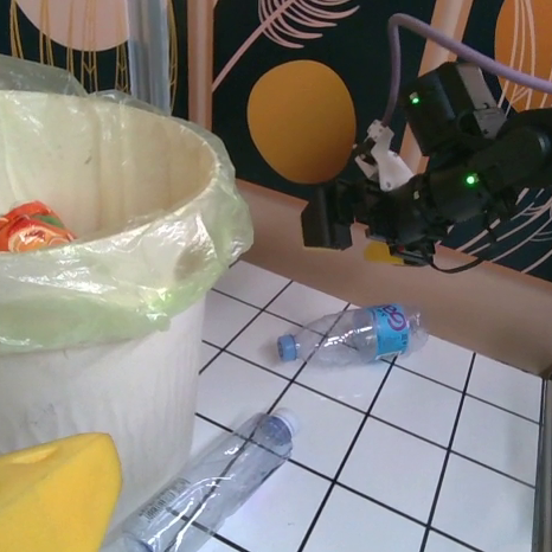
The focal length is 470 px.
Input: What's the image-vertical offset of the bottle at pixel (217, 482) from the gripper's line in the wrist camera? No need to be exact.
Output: 29cm down in the tool frame.
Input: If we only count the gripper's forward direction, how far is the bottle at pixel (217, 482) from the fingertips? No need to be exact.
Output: The bottle at pixel (217, 482): 24cm.
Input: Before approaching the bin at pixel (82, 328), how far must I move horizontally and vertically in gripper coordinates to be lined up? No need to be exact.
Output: It's 13cm left and 5cm down in the gripper's frame.
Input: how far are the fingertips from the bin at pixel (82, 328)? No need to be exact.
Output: About 19cm.
